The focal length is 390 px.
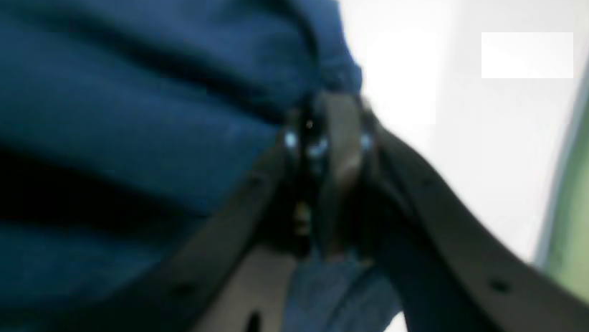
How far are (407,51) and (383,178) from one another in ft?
0.46

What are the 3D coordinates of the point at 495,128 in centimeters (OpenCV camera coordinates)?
(11.6, -2.1, 21.3)

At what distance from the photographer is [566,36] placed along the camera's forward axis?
23.1 centimetres

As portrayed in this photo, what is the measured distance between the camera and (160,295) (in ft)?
0.19

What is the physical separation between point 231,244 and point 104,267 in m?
0.09

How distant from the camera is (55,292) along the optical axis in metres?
0.14

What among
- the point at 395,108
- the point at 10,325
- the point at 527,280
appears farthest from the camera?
the point at 395,108

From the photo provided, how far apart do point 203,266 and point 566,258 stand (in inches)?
9.01

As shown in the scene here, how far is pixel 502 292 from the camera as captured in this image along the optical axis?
0.178 ft

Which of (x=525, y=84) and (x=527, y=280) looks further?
(x=525, y=84)

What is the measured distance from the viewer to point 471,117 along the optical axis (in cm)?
21.0

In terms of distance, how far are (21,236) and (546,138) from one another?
0.26m

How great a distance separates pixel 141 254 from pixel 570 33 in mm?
274

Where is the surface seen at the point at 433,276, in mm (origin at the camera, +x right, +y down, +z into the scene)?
(24, 19, 67)

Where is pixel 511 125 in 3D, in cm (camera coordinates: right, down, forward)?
(12.8, -2.4, 21.6)

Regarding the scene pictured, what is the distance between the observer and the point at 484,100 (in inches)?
8.39

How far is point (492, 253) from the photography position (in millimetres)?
62

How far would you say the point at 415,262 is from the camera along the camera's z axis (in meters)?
0.07

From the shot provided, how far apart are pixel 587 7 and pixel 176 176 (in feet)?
0.91

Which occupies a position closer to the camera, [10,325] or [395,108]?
[10,325]

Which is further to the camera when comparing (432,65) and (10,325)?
(432,65)

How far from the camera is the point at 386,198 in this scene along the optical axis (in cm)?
8.5

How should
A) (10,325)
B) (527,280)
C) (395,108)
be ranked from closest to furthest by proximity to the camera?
(527,280) → (10,325) → (395,108)
